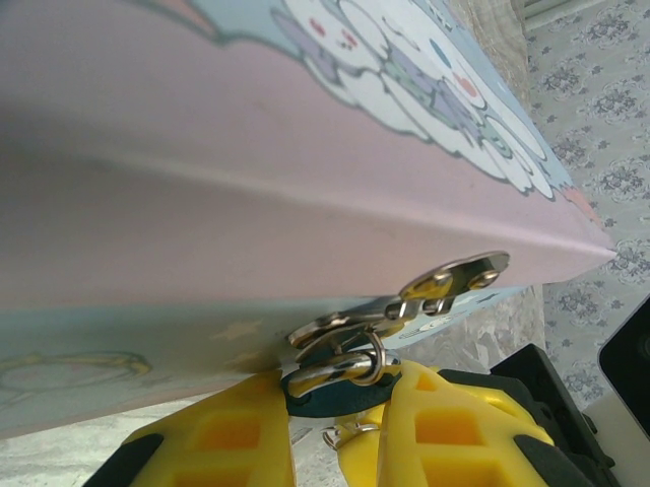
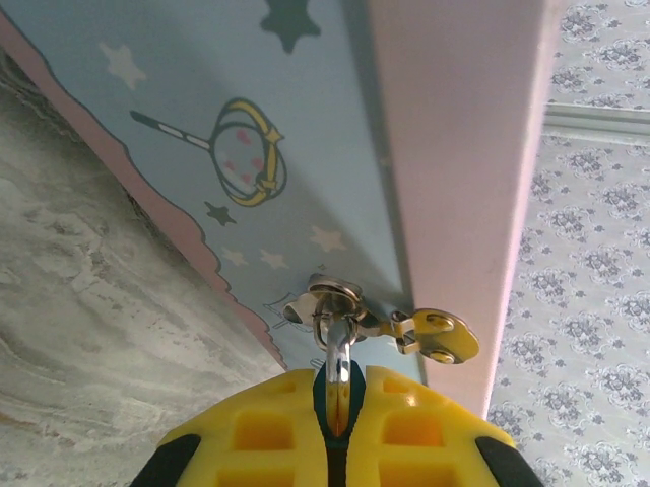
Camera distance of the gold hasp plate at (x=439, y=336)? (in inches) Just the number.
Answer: 3.6
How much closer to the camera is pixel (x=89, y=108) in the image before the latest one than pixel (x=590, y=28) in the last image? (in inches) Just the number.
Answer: 19.9
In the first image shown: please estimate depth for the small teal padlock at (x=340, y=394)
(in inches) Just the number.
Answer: 3.3
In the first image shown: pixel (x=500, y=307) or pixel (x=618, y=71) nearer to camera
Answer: pixel (x=500, y=307)
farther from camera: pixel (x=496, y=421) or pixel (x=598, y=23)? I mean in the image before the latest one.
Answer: pixel (x=598, y=23)
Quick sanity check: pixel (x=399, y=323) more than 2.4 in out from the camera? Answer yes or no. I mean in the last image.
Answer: yes
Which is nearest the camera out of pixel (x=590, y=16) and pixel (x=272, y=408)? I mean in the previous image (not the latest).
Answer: pixel (x=272, y=408)
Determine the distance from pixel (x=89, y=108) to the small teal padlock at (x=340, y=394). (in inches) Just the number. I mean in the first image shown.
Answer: 2.8
